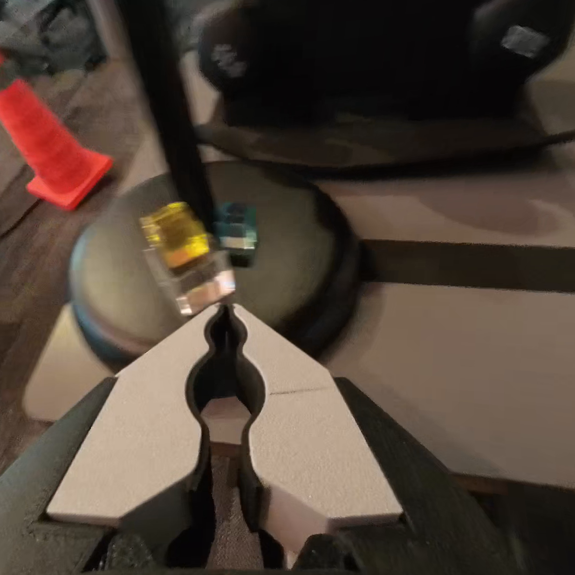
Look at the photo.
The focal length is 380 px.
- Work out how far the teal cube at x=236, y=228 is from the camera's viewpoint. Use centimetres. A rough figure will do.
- The teal cube at x=236, y=228 sits about 29 cm away.
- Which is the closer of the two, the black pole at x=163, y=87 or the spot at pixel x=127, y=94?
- The black pole at x=163, y=87, it seems.
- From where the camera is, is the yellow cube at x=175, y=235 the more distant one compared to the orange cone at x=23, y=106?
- no
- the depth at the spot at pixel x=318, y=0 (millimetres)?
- I'd say 393 mm.
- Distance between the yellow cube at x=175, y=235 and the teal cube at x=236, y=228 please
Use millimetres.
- Estimated: 72 mm.
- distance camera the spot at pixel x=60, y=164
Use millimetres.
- I'd say 1450 mm.
